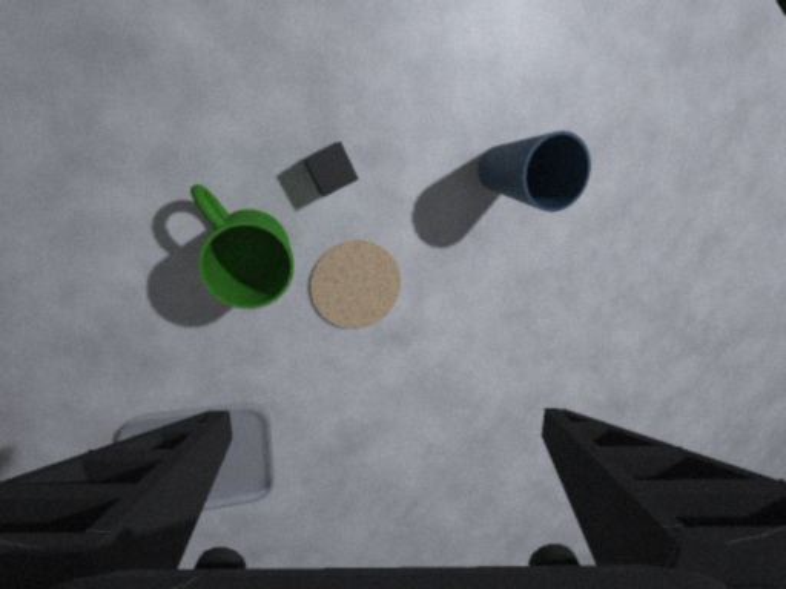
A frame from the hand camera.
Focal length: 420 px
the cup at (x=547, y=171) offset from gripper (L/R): 0.16 meters right
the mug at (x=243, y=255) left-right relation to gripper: Left
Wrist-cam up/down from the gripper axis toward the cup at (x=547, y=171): Up
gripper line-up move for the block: 0.05 meters left, 0.05 meters up
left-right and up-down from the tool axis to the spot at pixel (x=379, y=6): 0.01 meters left, 0.20 meters up
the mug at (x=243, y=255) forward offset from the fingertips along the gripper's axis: 0.33 meters
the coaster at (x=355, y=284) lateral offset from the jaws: 0.04 meters left
